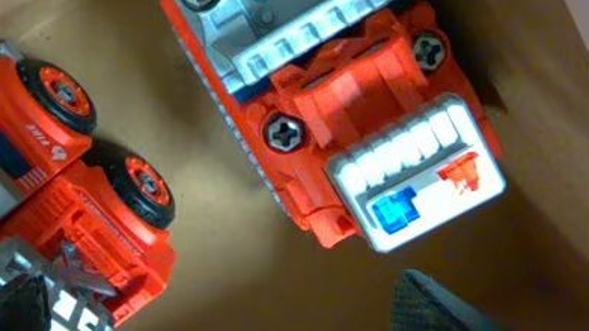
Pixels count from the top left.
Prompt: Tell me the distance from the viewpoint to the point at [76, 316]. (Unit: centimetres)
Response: Approximately 12.0 cm.

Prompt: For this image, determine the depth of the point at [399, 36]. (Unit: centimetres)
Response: Estimated at 11.4 cm.

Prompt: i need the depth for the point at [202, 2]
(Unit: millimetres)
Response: Estimated at 118 mm.

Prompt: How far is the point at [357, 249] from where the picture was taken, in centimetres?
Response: 20.3 cm, roughly.

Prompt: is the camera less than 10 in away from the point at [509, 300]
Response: Yes

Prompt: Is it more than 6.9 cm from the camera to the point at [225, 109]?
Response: Yes

